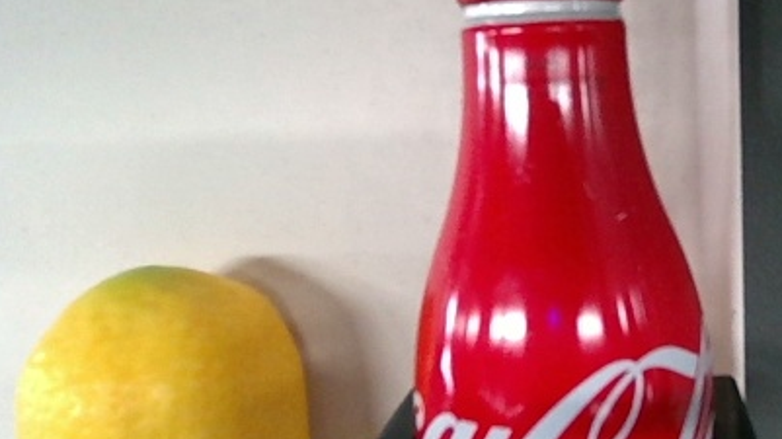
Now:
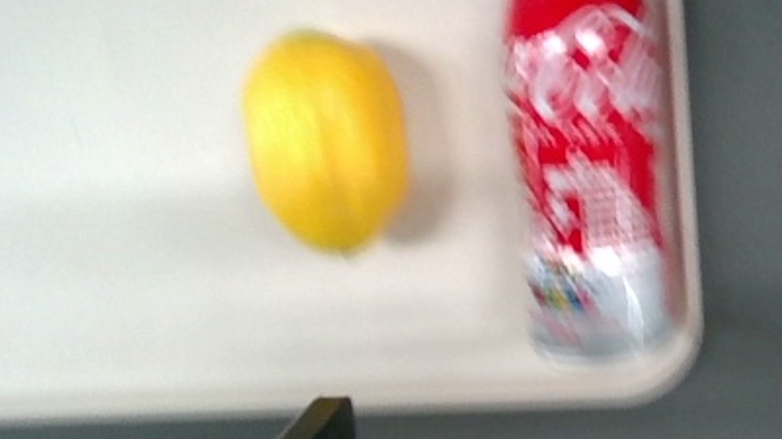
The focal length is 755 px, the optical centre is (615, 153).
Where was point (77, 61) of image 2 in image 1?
out of view
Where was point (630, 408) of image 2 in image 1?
out of view
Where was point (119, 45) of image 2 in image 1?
out of view
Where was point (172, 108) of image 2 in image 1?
out of view
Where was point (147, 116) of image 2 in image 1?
out of view
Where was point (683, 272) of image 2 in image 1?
out of view
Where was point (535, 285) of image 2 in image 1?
out of view
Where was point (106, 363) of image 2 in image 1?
out of view
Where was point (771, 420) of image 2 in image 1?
out of view
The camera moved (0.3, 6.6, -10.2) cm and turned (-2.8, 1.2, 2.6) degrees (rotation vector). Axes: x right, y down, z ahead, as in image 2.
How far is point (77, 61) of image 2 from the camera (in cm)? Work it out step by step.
Match in image 1: out of view, so can't triangulate
Depth by eye ≈ 30.2 cm
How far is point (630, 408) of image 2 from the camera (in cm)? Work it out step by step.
Match in image 1: out of view, so can't triangulate
Depth by eye ≈ 30.7 cm
